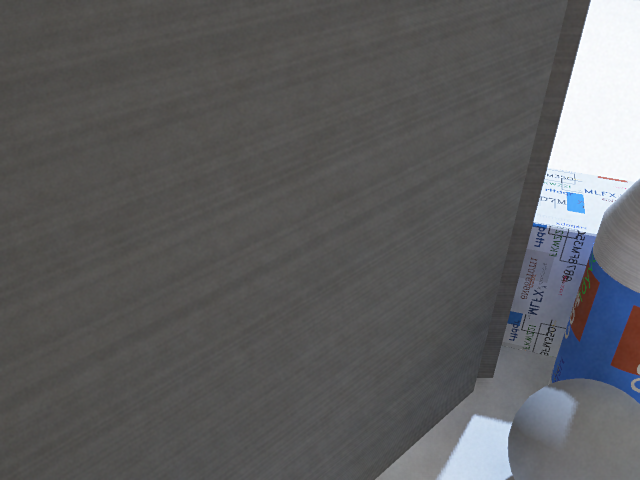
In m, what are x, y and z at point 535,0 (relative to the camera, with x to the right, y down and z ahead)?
(0.067, -0.074, 0.209)

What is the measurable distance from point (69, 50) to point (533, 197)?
0.209 metres

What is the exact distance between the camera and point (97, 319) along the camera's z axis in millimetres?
135

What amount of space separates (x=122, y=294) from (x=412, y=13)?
97 millimetres

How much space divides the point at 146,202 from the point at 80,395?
0.044m

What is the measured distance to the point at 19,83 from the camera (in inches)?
4.09

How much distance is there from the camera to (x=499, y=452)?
0.296m

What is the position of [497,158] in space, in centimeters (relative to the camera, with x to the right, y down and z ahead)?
(6.2, -2.8, 23.7)

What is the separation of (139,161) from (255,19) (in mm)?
36

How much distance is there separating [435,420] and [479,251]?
8.9cm

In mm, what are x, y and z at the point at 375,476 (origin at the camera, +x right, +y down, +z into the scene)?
(23, 98, 280)

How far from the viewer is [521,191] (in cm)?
26.5

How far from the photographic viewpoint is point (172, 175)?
0.133 meters

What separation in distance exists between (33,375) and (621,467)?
197 mm

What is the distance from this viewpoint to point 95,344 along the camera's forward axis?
0.138 m

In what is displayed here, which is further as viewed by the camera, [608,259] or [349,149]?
[608,259]

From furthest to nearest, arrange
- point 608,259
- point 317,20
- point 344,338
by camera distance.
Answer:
point 608,259, point 344,338, point 317,20

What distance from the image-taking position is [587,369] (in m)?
0.283

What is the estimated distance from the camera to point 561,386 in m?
0.259

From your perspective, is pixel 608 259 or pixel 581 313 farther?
pixel 581 313

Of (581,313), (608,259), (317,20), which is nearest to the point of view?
(317,20)

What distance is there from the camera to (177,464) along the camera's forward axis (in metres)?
0.175

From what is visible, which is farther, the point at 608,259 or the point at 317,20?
the point at 608,259
